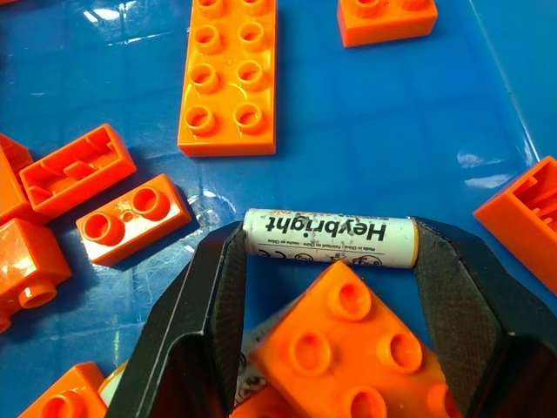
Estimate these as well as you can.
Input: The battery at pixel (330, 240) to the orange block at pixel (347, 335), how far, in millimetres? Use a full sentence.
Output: Measured in 3D, the distance from the battery at pixel (330, 240) to the orange block at pixel (347, 335) is 26 millimetres.
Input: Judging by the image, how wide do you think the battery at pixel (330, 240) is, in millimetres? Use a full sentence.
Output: From the image, the width of the battery at pixel (330, 240) is estimated at 14 millimetres.
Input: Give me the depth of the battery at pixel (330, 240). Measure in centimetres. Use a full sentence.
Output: From the viewpoint of this photo, the battery at pixel (330, 240) is 9.8 centimetres away.
